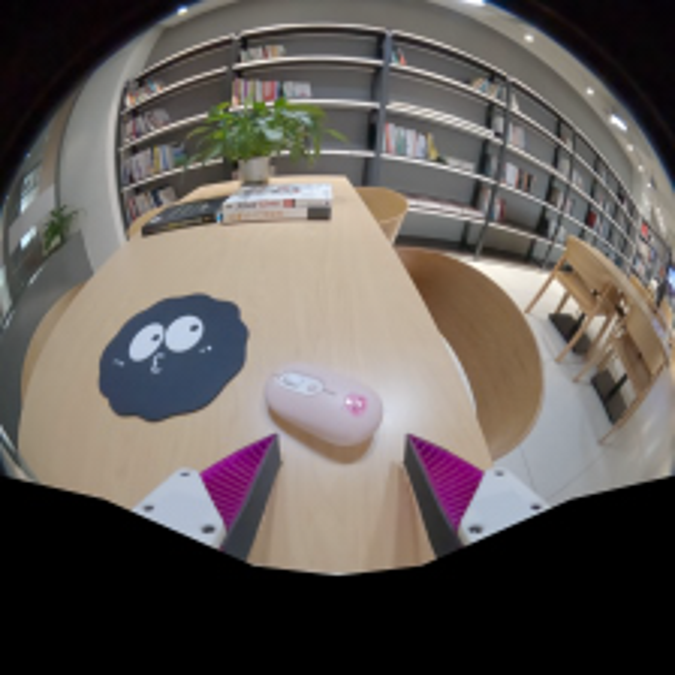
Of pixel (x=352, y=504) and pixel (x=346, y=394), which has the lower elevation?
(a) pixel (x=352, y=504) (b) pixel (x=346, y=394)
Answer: a
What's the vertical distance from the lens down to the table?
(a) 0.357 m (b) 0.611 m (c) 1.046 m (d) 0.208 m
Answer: d
